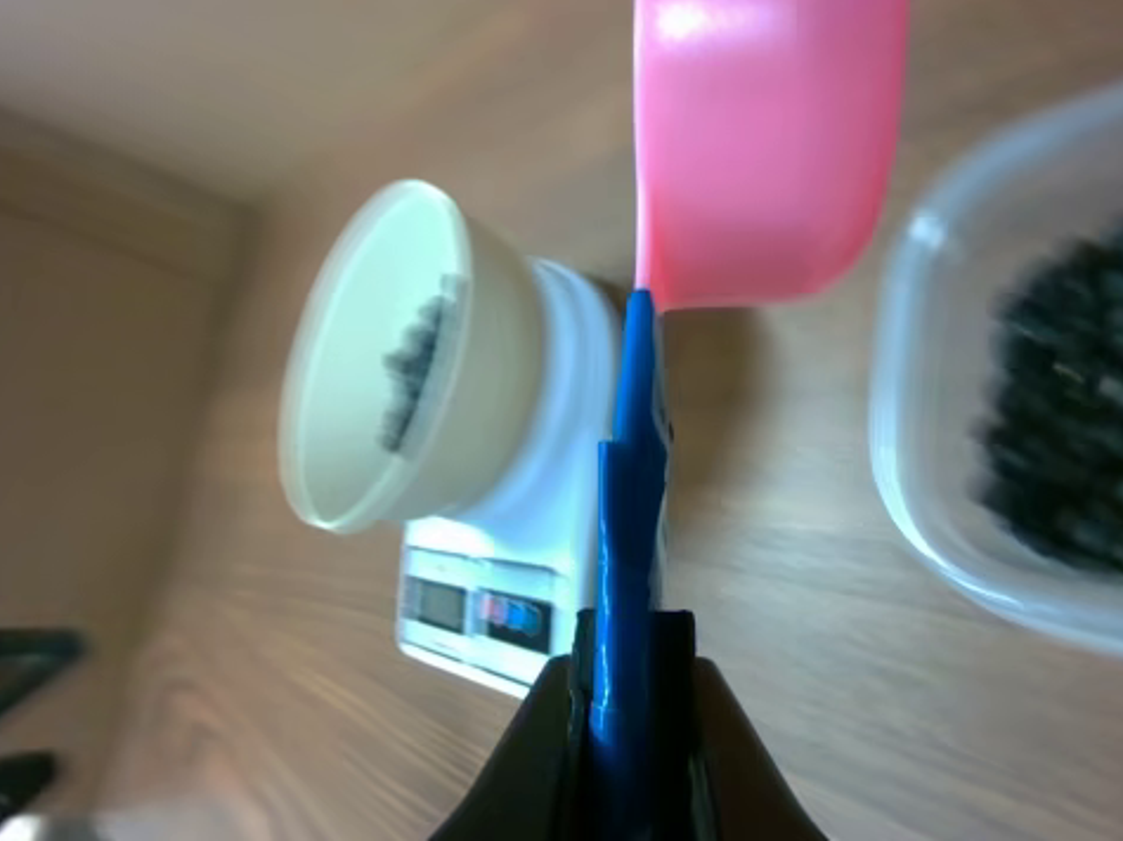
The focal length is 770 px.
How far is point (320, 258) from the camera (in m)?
0.75
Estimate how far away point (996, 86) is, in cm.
26.8
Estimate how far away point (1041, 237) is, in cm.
20.0
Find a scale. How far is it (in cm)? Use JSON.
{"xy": [500, 556], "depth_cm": 38.1}
